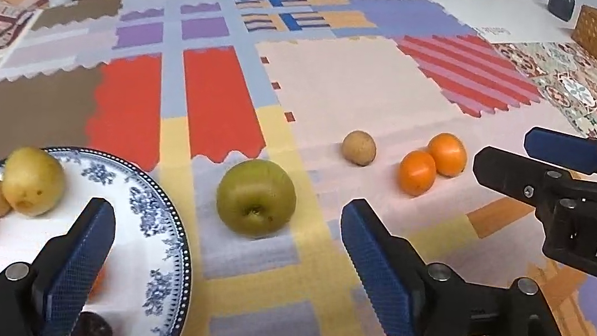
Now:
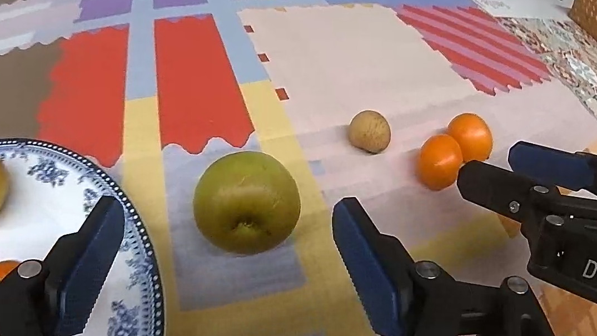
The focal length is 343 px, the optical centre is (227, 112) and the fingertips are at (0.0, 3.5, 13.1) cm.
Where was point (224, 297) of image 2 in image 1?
[237, 270]
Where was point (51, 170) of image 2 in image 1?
[101, 172]
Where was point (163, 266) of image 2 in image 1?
[191, 245]
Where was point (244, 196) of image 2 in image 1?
[253, 191]
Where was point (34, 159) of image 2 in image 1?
[86, 163]
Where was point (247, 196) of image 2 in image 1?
[255, 192]
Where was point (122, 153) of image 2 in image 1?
[159, 161]
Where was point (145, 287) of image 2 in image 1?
[177, 258]
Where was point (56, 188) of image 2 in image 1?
[106, 186]
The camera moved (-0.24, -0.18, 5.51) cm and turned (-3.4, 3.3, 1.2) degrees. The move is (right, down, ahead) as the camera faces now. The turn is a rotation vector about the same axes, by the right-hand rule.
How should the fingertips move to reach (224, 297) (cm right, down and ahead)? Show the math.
Same point in image 1: (237, 270)
Lens distortion: too large to triangulate
Depth ≈ 14.3 cm
Right of the camera ≈ -0.2 cm
Down from the camera ≈ 8.6 cm
Offset = (right, down, depth) − fingertips = (-0.2, 8.6, 14.3) − (0.0, 3.5, 13.1) = (-0.2, 5.1, 1.2) cm
Would closing now pinch that exact spot? no
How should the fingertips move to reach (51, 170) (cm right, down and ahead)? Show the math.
Same point in image 1: (101, 172)
Lens distortion: too large to triangulate
Depth ≈ 18.3 cm
Right of the camera ≈ -10.5 cm
Down from the camera ≈ 3.4 cm
Offset = (right, down, depth) − fingertips = (-10.5, 3.4, 18.3) − (0.0, 3.5, 13.1) = (-10.5, -0.1, 5.2) cm
Would closing now pinch that exact spot? no
